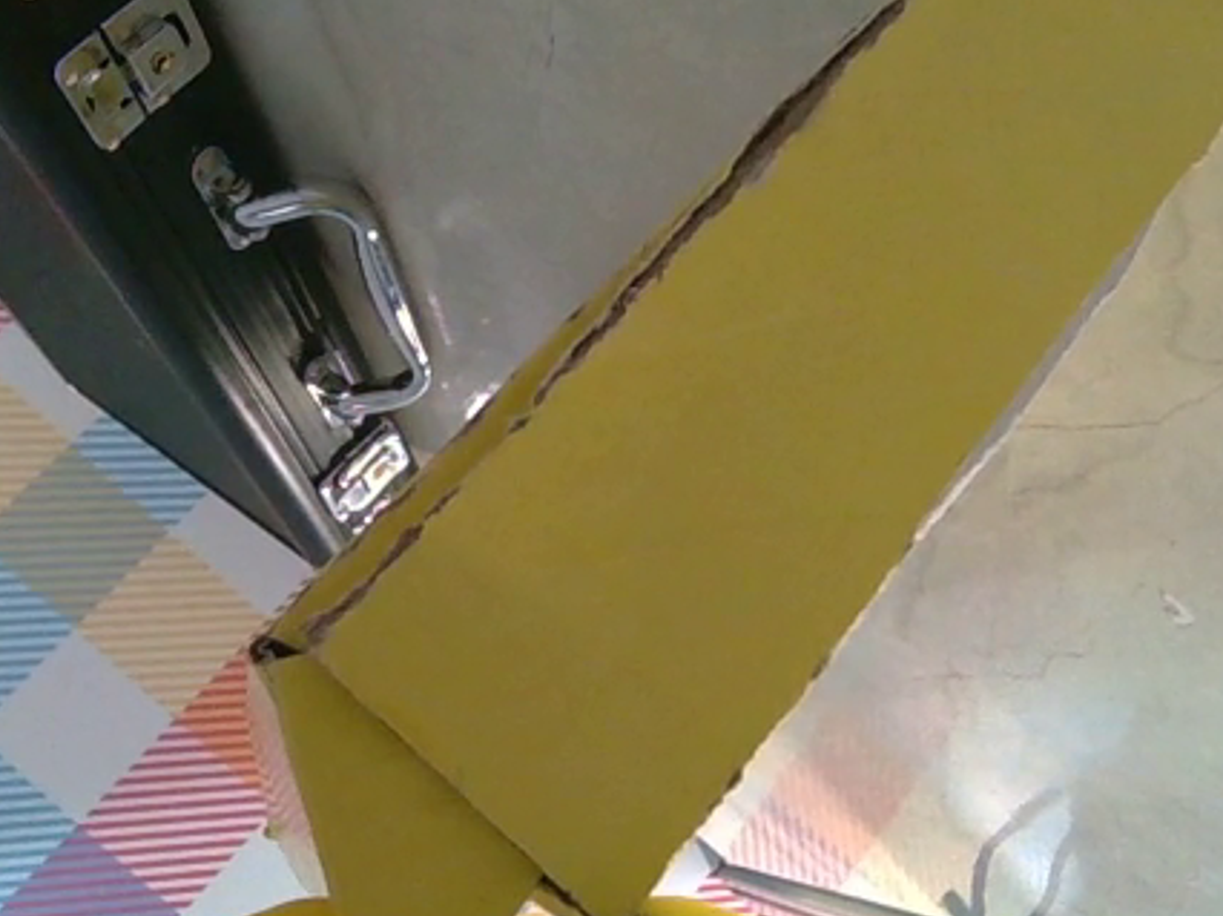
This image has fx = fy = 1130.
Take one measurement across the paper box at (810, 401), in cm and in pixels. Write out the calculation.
Real span ≈ 3.1 cm
Opposite edges: (635, 270), (938, 497)
Apparent span = sqrt((938 - 635)^2 + (497 - 270)^2) = 379 px
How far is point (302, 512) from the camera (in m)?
0.441
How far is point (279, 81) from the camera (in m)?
0.313
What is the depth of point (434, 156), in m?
0.286
